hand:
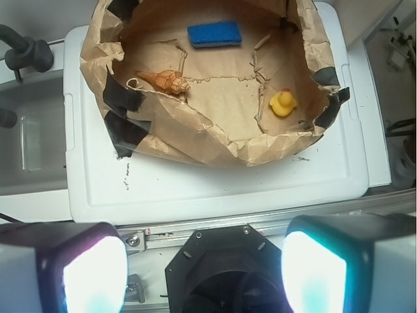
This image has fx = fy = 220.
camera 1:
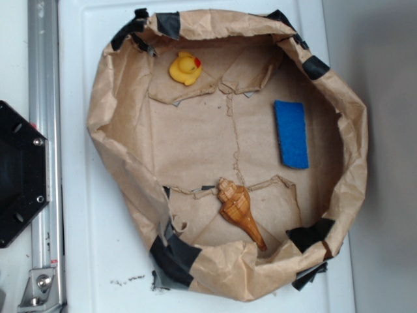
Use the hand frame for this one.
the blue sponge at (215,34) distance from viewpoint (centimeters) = 28.3
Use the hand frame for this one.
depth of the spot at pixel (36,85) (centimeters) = 31.4
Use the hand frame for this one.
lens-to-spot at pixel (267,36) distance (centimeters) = 29.2
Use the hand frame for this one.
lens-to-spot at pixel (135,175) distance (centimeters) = 28.8
